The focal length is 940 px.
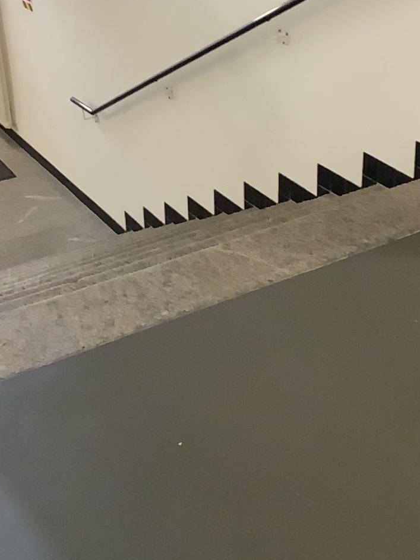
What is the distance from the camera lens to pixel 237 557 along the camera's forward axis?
6.28ft

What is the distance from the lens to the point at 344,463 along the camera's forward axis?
2129mm

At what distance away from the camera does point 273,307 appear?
2.68 m

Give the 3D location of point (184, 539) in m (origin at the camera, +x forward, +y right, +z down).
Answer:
(1.96, -0.05, 0.52)

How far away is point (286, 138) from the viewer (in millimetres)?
4134

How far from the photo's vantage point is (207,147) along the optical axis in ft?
15.7

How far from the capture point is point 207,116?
15.4 feet

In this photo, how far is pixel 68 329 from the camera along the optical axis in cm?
260

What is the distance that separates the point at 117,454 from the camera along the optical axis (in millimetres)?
2184

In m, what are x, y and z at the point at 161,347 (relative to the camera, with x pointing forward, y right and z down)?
(2.54, -0.13, 0.18)

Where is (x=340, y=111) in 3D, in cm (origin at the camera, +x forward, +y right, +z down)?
(374, 52, -67)

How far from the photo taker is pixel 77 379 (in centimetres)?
243
